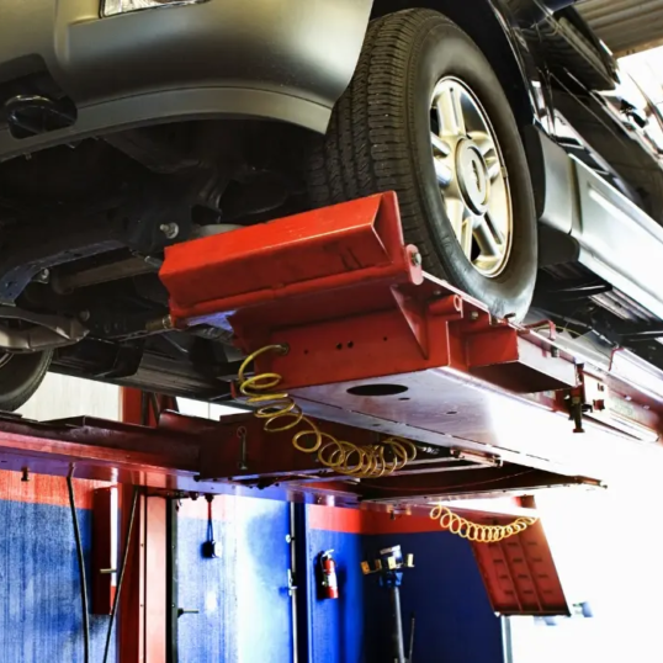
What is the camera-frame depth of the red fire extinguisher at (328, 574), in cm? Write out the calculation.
Opposite edges: (326, 550), (329, 599)
Physical size parallel to the image plane ≈ 37.9 cm
Size in the image = √((329 − 326)² + (599 − 550)²) = 49 px
Focal length ≈ 960 px
Depth = focal length × physical size / size in the image = 960 × 37.9 / 49 = 742.5 cm
